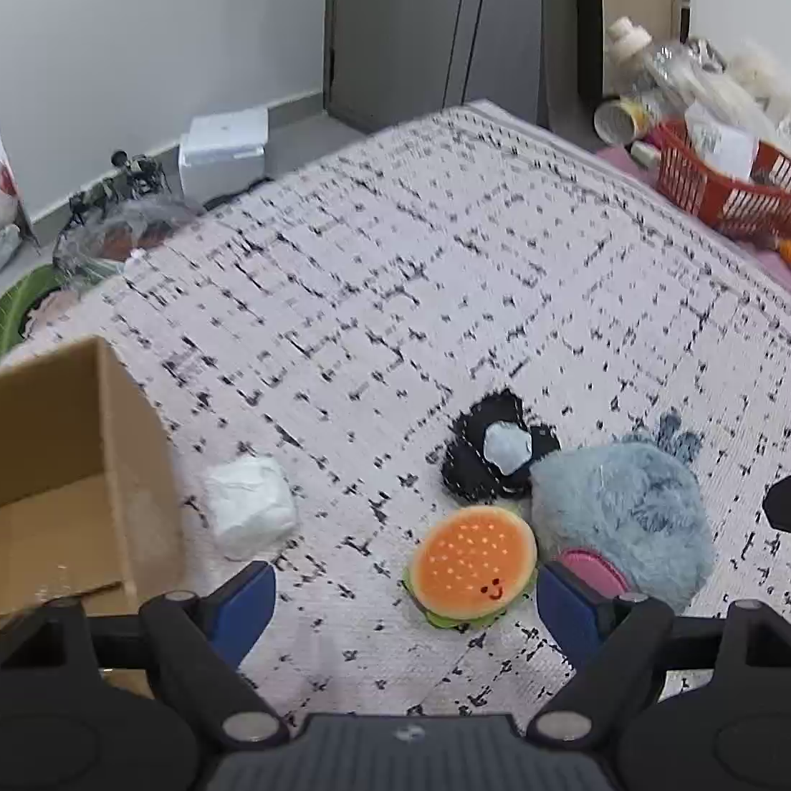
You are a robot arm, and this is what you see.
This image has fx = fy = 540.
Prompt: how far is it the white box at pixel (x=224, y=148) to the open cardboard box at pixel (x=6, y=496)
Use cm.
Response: 100.8 centimetres

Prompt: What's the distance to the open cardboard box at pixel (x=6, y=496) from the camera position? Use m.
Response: 0.235 metres

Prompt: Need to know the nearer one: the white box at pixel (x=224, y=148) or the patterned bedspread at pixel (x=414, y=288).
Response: the patterned bedspread

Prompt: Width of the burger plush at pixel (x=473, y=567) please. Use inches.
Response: 2.4 inches

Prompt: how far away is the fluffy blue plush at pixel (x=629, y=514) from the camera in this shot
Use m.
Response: 0.207 metres

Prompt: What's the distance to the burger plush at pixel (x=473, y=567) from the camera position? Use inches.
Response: 8.7 inches

